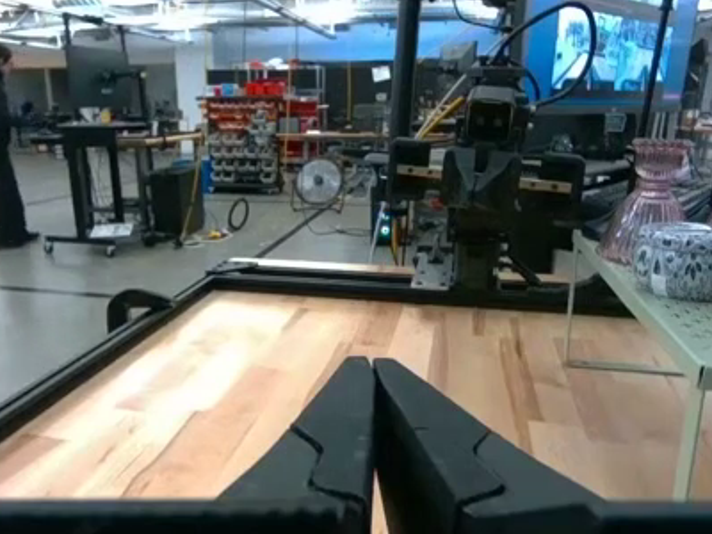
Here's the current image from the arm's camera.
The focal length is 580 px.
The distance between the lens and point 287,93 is 13.9 feet.
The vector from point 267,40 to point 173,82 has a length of 2.6 feet.
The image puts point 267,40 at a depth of 14.5 feet.
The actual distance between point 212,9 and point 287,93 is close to 2.9 feet.
